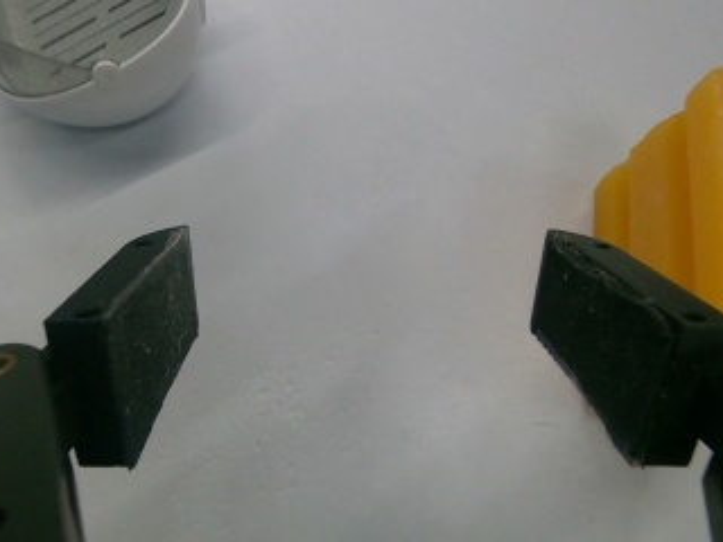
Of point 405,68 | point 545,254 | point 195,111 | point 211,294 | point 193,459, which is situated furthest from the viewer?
point 405,68

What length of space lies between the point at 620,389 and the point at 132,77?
17.8cm

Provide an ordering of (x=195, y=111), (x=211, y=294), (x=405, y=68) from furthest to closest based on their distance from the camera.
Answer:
(x=405, y=68), (x=195, y=111), (x=211, y=294)

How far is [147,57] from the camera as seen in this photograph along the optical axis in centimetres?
17.0

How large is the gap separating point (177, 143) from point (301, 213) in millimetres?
65

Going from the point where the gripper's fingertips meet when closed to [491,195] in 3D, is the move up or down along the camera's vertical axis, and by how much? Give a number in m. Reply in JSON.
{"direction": "up", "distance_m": 0.029}

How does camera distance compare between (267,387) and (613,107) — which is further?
(613,107)

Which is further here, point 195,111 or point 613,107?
point 613,107

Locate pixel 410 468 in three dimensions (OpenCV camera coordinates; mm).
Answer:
(16, 67, 166)

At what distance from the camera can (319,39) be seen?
0.25 meters

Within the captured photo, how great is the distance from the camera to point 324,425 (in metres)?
0.17

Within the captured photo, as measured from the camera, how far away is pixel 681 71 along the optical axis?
269 mm

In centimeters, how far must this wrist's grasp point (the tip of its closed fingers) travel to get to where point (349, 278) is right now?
8.6

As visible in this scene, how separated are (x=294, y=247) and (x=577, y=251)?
0.12m

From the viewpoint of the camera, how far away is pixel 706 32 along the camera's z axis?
285 millimetres

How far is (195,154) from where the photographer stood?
0.21 metres

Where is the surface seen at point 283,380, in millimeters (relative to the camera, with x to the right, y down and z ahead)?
(-28, 39, 173)

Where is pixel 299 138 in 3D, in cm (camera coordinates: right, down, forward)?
(-2.8, -6.0, 22.1)

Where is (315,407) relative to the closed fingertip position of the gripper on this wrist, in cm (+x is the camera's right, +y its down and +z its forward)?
(-1.5, 5.2, 6.3)

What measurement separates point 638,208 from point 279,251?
13.7cm

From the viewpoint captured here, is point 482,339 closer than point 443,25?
Yes

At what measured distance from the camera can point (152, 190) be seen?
0.20 m

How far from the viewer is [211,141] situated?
0.703 ft

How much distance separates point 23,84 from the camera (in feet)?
0.54

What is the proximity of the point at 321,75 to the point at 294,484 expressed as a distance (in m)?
0.18

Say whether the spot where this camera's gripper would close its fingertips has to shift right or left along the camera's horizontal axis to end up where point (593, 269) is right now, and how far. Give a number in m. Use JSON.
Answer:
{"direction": "right", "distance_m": 0.043}

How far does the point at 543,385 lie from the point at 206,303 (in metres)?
0.13
